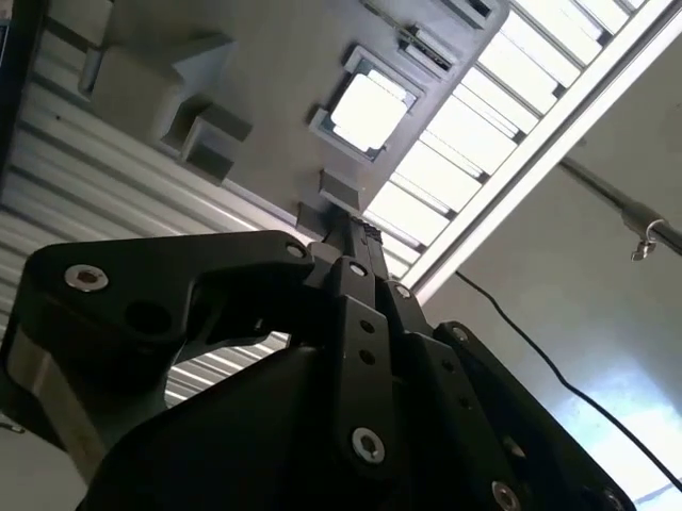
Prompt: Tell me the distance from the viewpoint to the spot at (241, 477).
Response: I'd say 5.8 cm.

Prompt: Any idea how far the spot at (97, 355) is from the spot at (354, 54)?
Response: Straight line: 26.0 cm.

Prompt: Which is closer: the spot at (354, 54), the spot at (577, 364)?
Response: Looks like the spot at (354, 54).

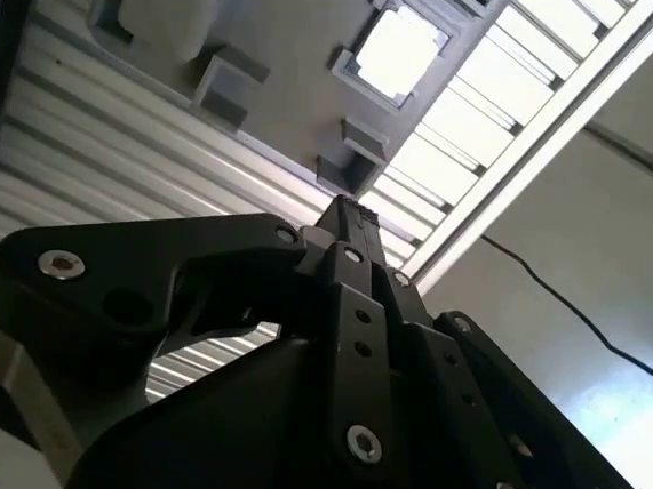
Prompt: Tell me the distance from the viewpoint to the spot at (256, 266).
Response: I'd say 10.1 cm.

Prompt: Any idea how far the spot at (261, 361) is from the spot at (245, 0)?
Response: Straight line: 27.0 cm.

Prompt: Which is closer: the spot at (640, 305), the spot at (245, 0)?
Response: Looks like the spot at (245, 0).

